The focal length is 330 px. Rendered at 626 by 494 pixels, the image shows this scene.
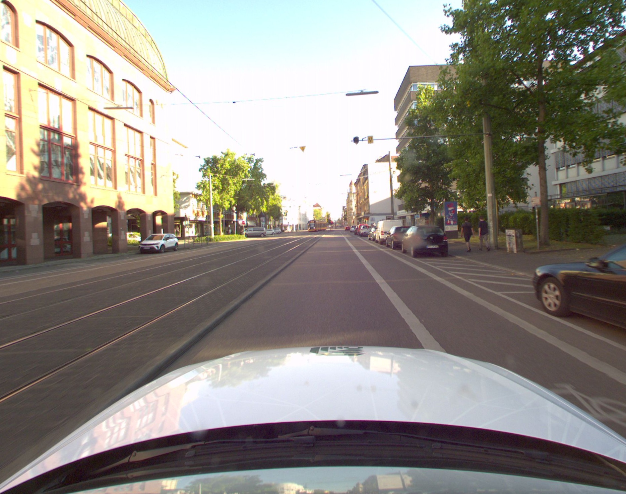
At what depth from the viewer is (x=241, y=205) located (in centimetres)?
7561

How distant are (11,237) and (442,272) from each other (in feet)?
82.5

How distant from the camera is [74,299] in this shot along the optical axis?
8567 millimetres

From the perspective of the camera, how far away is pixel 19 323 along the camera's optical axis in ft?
21.5

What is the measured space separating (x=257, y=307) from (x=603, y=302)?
5635 mm

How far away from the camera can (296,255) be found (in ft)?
56.4

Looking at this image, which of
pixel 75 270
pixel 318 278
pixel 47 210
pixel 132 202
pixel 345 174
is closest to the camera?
pixel 318 278

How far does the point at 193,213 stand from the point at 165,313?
53.1 meters

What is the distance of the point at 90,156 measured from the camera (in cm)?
2344

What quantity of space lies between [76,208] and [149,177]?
899 cm

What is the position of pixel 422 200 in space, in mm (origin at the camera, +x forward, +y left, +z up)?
(29187, -10205, 4284)

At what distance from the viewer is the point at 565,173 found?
101 feet

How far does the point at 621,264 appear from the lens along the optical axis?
13.2ft

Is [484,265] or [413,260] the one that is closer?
[484,265]

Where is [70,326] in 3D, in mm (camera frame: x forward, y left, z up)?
(6105, 4231, -1356)

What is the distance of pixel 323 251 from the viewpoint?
20.2 m

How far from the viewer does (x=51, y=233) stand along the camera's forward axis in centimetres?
2373

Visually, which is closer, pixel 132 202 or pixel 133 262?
pixel 133 262

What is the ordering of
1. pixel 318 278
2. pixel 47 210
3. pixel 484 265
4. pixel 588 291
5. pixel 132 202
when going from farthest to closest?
1. pixel 132 202
2. pixel 47 210
3. pixel 484 265
4. pixel 318 278
5. pixel 588 291

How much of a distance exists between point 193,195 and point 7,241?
119 ft

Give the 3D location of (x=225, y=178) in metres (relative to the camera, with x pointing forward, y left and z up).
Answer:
(56.57, 14.94, 11.74)

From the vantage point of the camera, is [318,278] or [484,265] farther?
[484,265]

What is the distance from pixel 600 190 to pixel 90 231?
37.0m
